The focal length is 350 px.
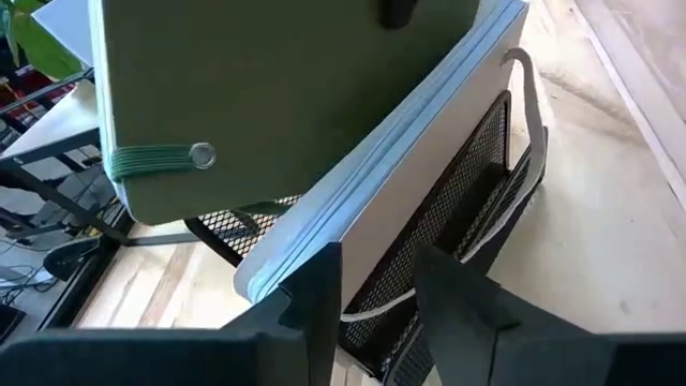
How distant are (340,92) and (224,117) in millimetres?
46

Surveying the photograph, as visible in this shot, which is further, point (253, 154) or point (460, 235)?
point (460, 235)

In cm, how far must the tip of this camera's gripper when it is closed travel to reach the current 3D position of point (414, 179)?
4.3

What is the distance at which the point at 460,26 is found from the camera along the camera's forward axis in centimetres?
15.9

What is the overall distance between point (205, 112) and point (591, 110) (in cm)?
28.2

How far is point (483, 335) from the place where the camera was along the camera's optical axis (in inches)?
2.45

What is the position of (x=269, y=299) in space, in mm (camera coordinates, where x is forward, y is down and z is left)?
(69, 20, 15)

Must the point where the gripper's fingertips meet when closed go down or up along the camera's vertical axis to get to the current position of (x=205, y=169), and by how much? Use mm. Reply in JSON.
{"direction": "up", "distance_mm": 28}

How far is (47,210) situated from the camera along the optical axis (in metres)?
2.439

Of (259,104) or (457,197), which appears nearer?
(259,104)

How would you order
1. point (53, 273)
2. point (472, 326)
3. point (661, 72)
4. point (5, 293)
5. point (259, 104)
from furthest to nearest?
point (5, 293)
point (53, 273)
point (661, 72)
point (259, 104)
point (472, 326)

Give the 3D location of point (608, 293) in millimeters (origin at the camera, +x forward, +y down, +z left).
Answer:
(184, 52, -141)

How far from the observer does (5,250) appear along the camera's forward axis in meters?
2.327

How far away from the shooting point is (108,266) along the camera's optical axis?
0.402 meters

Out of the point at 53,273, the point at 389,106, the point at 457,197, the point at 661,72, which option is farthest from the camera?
the point at 53,273

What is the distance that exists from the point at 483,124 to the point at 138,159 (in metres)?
0.162

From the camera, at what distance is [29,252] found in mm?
2295

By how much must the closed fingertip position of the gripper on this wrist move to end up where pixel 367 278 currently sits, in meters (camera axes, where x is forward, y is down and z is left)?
(0.030, 0.014, 0.002)

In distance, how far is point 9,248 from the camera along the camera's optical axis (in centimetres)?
235.1

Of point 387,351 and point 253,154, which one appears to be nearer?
point 253,154

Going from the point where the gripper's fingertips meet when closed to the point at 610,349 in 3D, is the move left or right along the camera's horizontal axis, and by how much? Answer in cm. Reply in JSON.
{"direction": "right", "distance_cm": 1.8}

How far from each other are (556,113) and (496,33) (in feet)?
0.513

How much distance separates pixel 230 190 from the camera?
12.1 centimetres

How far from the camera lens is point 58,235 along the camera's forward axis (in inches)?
90.37

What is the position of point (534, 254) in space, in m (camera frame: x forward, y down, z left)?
(0.213, 0.036, -0.116)

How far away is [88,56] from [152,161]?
0.857 feet

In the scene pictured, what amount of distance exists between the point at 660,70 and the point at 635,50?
0.033 m
